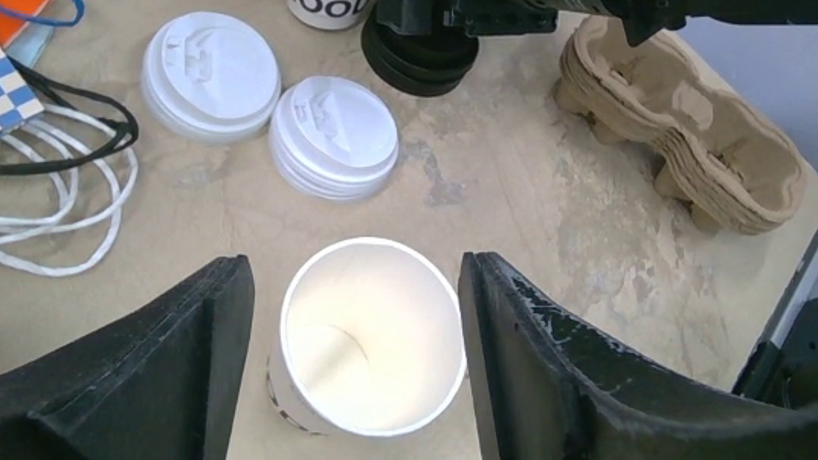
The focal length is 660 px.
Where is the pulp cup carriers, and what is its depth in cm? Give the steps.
Position in the image: (675, 121)
Endpoints: (573, 33), (789, 217)
Size in pixels = √((789 − 573)² + (217 − 33)²) = 284 px
Actual size ≈ 21.2 cm
Distance = focal length × actual size ÷ size in pixels = 660 × 21.2 ÷ 284 = 49.3 cm
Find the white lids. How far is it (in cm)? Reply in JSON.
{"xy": [209, 75], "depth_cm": 42.1}
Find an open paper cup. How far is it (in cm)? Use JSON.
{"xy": [370, 343], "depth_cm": 38.8}
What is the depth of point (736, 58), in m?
0.684
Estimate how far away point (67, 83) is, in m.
0.414
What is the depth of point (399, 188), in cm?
46.2
